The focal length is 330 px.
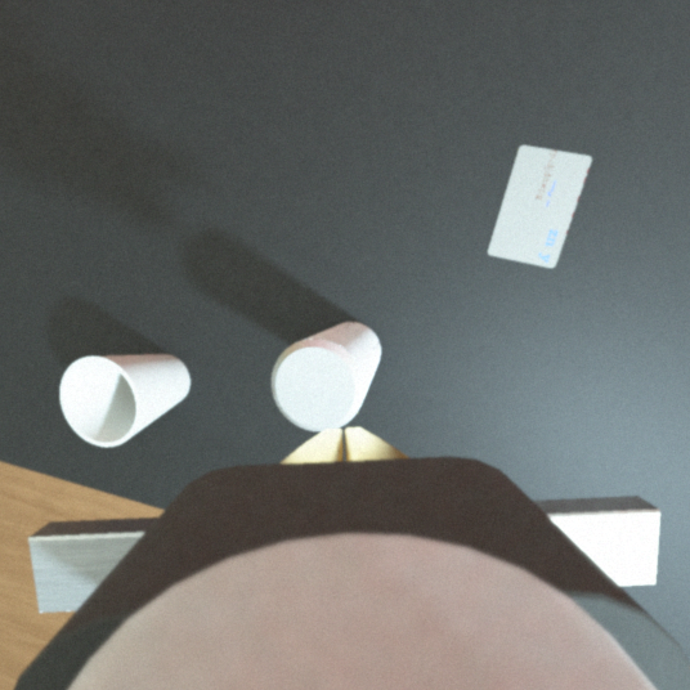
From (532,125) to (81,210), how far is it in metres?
0.426

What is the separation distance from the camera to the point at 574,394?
0.926 feet

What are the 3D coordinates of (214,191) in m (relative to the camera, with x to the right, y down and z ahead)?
(-0.123, -0.145, 0.313)

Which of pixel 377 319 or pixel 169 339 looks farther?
pixel 169 339

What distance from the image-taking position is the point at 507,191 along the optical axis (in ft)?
0.883

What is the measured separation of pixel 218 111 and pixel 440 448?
0.371 metres

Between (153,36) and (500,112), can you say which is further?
(153,36)

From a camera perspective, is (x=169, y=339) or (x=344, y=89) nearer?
(x=344, y=89)

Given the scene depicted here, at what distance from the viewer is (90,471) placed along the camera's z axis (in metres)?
0.386

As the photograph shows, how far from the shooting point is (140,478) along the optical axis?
0.375 metres

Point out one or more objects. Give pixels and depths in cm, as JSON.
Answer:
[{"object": "cup", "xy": [112, 398], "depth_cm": 31.7}, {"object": "card", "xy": [538, 205], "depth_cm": 26.7}, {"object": "can", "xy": [326, 376], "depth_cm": 17.8}]

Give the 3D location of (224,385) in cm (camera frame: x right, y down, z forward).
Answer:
(-12.4, 4.2, 33.9)

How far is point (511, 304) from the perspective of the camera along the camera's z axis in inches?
11.07

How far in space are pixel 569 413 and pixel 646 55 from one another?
0.897 ft

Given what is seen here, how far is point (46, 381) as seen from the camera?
0.379 metres

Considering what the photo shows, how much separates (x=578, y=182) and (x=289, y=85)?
0.252 meters

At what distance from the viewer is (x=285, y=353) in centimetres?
18.3

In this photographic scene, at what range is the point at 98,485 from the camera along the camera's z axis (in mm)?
387
